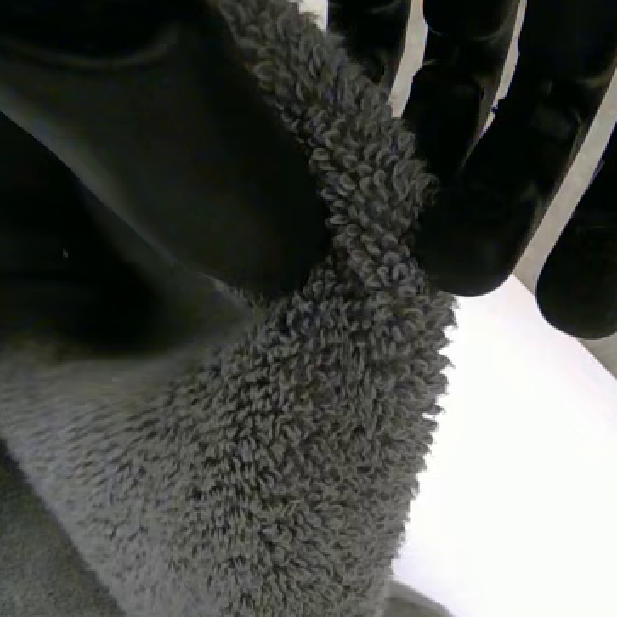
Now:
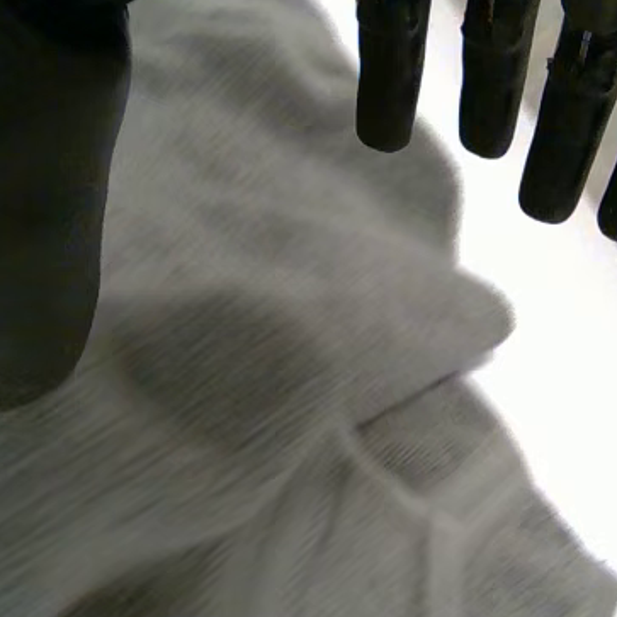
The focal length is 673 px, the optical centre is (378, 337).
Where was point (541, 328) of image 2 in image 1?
[486, 416]
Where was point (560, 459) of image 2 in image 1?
[519, 535]
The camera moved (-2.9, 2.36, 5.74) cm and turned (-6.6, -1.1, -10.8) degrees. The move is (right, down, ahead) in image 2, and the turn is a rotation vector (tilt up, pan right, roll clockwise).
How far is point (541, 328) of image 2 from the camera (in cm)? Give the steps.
In image 1: (486, 416)
Lens distortion: small
Corrected for the turn = (486, 416) rotated by (6.6, 1.1, 10.8) degrees = (489, 359)
Disparity in x = 489 − 541 = -52 px
Pixels from centre = 489 − 378 = 111 px
Depth = (focal length × move right − pixels from centre × move ahead) ÷ disparity = (673 × (-2.9) − 111 × 5.74) ÷ (-52) = (-1951.7 − 637.14) ÷ (-52) = -2588.84 ÷ (-52) = 49.8 cm
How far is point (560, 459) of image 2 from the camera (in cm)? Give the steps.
In image 1: (519, 535)
Lens distortion: small
Corrected for the turn = (519, 535) rotated by (6.6, 1.1, 10.8) degrees = (497, 477)
Disparity in x = 497 − 560 = -63 px
Pixels from centre = 497 − 378 = 119 px
Depth = (focal length × move right − pixels from centre × move ahead) ÷ disparity = (673 × (-2.9) − 119 × 5.74) ÷ (-63) = (-1951.7 − 683.06) ÷ (-63) = -2634.76 ÷ (-63) = 41.8 cm
